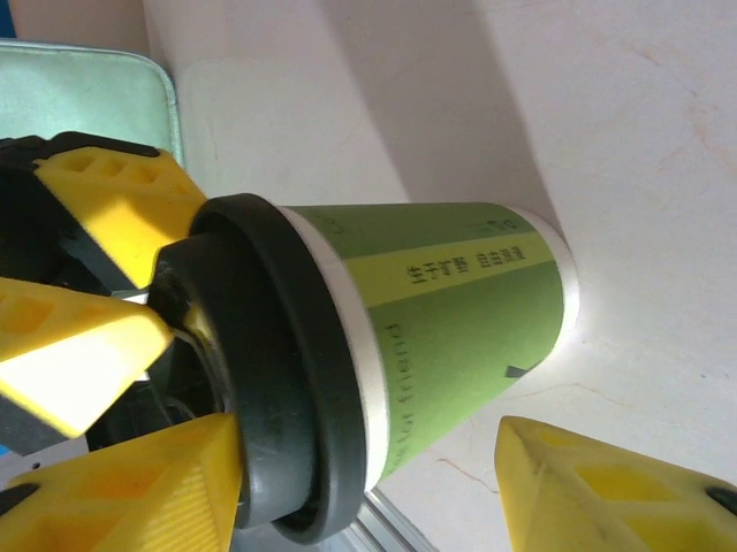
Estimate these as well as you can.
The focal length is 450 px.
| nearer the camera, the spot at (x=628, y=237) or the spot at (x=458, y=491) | the spot at (x=628, y=237) |
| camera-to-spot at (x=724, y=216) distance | 11.7 cm |
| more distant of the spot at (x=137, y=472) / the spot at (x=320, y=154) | the spot at (x=320, y=154) |
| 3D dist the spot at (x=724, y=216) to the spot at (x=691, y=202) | 0.8 cm |
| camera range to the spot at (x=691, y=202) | 12.2 cm |
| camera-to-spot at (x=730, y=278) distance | 11.8 cm |
